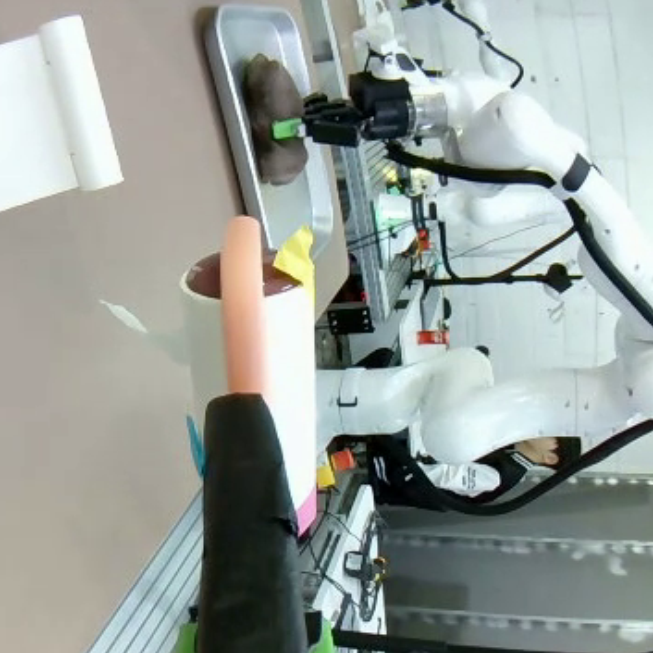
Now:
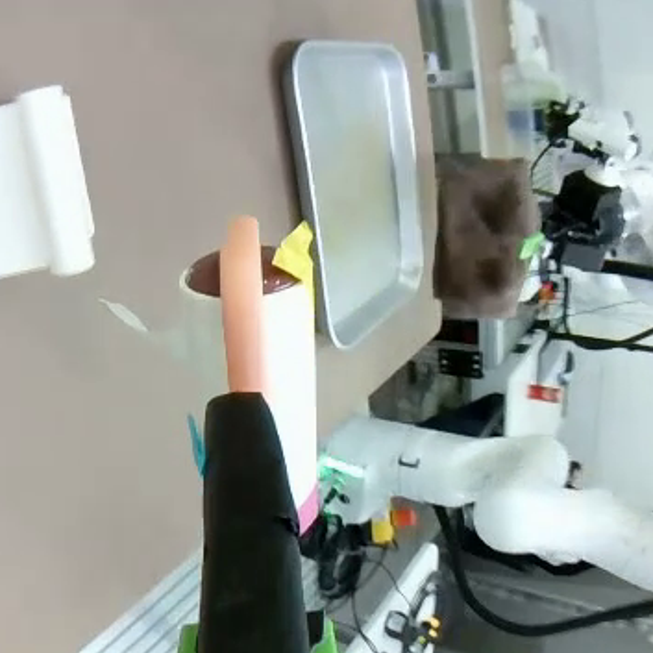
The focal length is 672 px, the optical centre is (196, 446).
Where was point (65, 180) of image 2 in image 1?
[94, 101]
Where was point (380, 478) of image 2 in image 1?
[321, 421]
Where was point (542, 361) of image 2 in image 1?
[425, 309]
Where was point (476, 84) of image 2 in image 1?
[333, 50]
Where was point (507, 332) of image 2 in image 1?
[389, 285]
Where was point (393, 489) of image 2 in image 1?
[336, 429]
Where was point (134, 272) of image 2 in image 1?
[114, 217]
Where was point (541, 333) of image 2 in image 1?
[418, 283]
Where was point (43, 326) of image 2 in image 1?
[48, 267]
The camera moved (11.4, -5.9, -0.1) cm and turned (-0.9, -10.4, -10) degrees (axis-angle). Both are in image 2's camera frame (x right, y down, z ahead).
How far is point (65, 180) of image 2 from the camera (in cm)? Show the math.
In image 1: (94, 101)
Lens distortion: too large to triangulate
Depth by eye ≈ 35.1 cm
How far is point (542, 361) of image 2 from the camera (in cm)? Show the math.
In image 1: (425, 309)
Lens distortion: too large to triangulate
Depth by eye ≈ 221.2 cm
